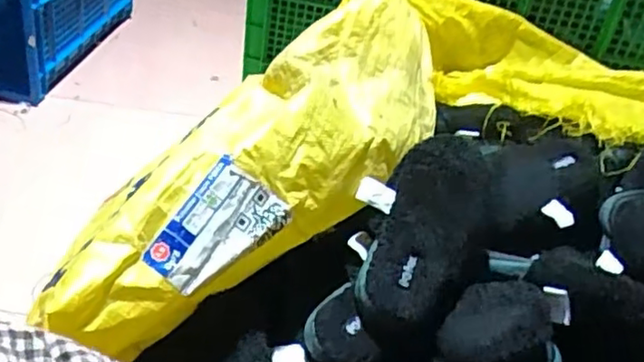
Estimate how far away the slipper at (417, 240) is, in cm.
67.9
